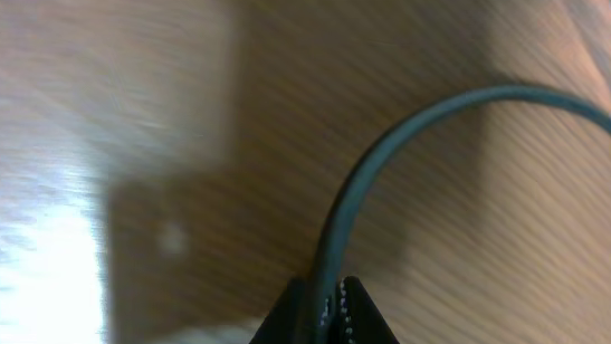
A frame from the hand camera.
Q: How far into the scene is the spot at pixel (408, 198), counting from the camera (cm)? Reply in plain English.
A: About 10.5 centimetres from the camera.
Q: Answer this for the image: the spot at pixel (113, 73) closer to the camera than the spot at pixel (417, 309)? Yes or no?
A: Yes.
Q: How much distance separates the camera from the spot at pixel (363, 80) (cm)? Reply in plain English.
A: The camera is 9.7 centimetres from the spot at pixel (363, 80).
